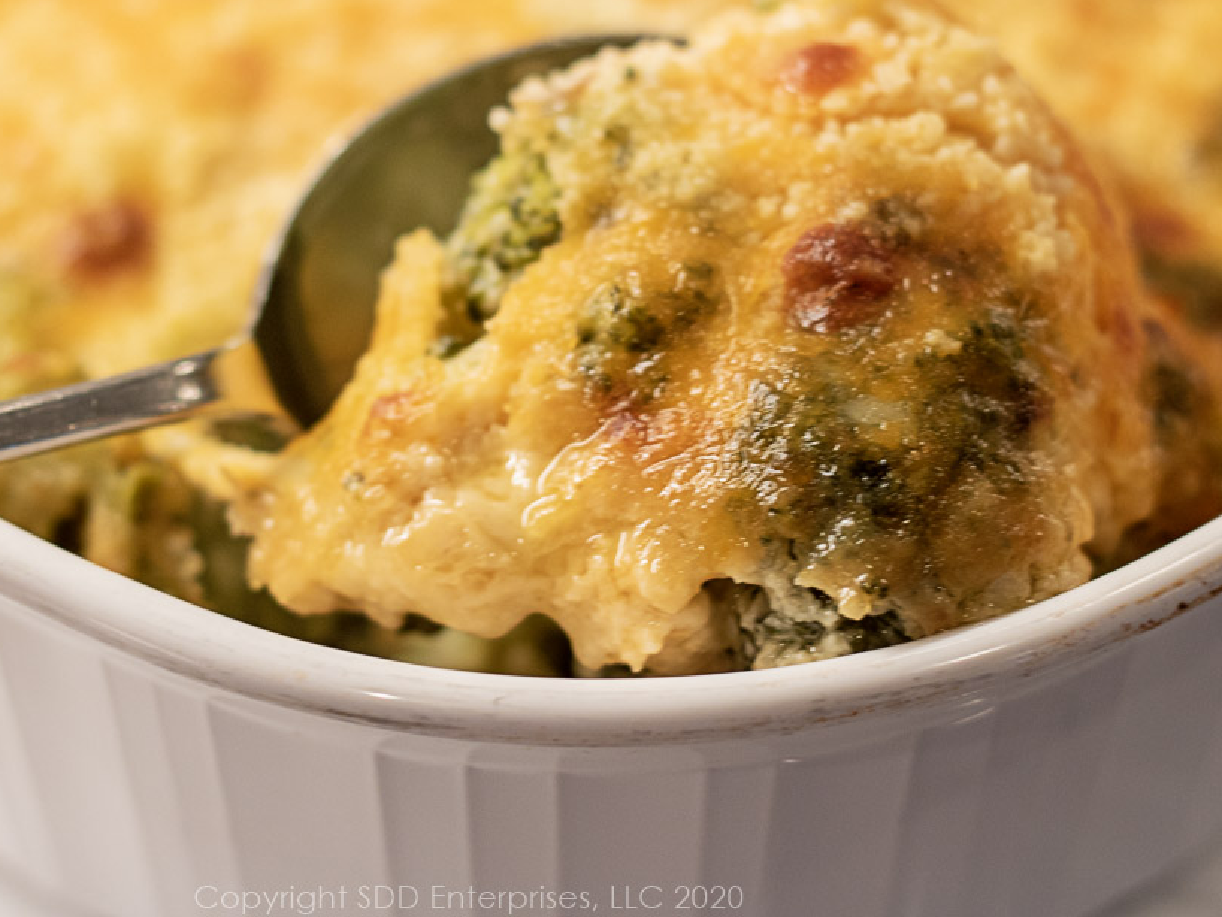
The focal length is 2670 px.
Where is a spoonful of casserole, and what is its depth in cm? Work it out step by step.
Position in the image: (756, 359)
Edges: (233, 510), (1136, 280)
Span in pixels = √((1136 - 233)² + (510 - 280)²) = 932 px
Actual span ≈ 9.9 cm
Depth = focal length × actual span / span in pixels = 2670 × 9.9 / 932 = 28.4 cm
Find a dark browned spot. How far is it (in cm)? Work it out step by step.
Position in the image: (838, 278)
Edges: (786, 305), (892, 250)
Span in pixels = √((892 - 786)² + (305 - 250)²) = 119 px
Actual span ≈ 1.2 cm
Depth = focal length × actual span / span in pixels = 2670 × 1.2 / 119 = 26.9 cm
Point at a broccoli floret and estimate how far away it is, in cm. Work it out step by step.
Position in the image: (502, 232)
Edges: (463, 317), (535, 154)
Span in pixels = √((535 - 463)² + (317 - 154)²) = 178 px
Actual span ≈ 2.0 cm
Depth = focal length × actual span / span in pixels = 2670 × 2.0 / 178 = 30.0 cm
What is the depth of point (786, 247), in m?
0.284
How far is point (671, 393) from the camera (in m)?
0.276
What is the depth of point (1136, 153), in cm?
36.0
